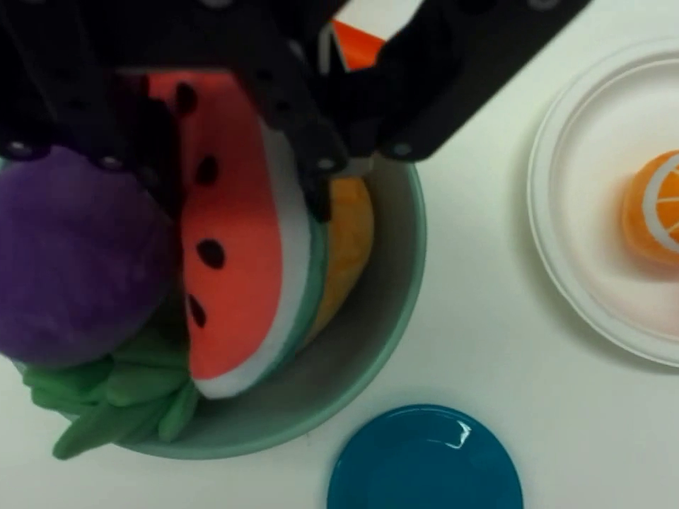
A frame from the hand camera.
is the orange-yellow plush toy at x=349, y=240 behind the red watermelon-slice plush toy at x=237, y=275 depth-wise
Yes.
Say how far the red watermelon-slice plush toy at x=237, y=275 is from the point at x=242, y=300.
7 millimeters.
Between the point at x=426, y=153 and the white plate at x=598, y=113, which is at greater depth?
The white plate at x=598, y=113.
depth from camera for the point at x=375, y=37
267 millimeters.
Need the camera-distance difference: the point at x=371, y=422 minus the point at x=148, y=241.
105 millimeters.
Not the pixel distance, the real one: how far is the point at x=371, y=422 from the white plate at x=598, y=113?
209 millimeters.
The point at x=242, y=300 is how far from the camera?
149 millimeters.
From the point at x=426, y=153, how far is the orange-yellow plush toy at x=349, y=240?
72 millimeters.
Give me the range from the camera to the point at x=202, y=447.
197 millimeters.
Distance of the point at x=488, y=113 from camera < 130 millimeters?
No.
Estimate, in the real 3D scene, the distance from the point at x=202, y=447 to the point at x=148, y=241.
85 millimeters.
